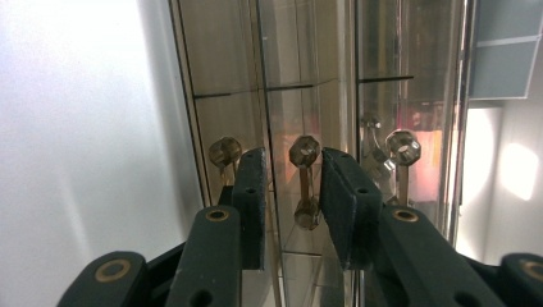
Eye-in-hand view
Question: camera to the drawer knob at <305, 151> distance pls
(in m)
Answer: By my estimate, the drawer knob at <305, 151> is 0.09 m from the camera.

Question: Checking: how far is the drawer knob at <305, 151> from pixel <142, 210>? (in m)
Answer: Measured in 3D, the distance from the drawer knob at <305, 151> to pixel <142, 210> is 0.06 m.

Question: Tell me if pixel <142, 210> is farther away than pixel <519, 83>.
Answer: Nope.

Question: Is pixel <488, 27> or pixel <505, 128> the nearer one?
Answer: Between pixel <488, 27> and pixel <505, 128>, the one more in the foreground is pixel <488, 27>.

Question: Depth to pixel <520, 33>, please. (in m)
Answer: The depth of pixel <520, 33> is 1.58 m.

Question: Please estimate how far pixel <505, 128> lies from pixel <533, 117>. (in m)
Answer: Straight-line distance, pixel <505, 128> to pixel <533, 117>: 0.18 m.

Question: Give me the depth of pixel <533, 117>. (in m)
Answer: The distance from the camera to pixel <533, 117> is 2.14 m.

